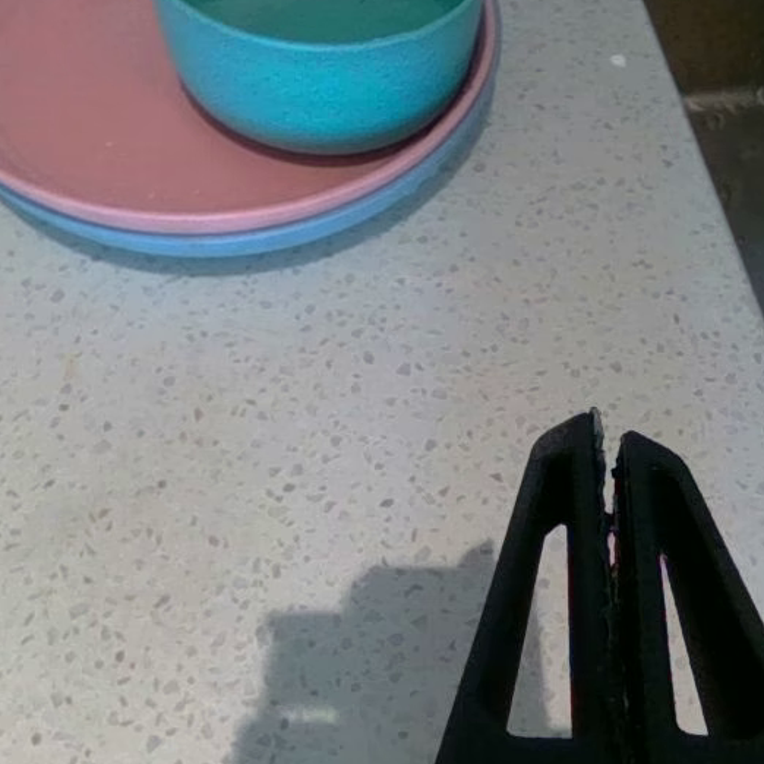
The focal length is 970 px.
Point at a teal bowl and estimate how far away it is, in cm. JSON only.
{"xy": [357, 15], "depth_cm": 35.8}
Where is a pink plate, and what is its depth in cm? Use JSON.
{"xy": [31, 62], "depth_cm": 34.1}
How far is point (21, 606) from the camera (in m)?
0.275
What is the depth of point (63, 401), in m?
0.305
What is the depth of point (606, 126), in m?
0.372
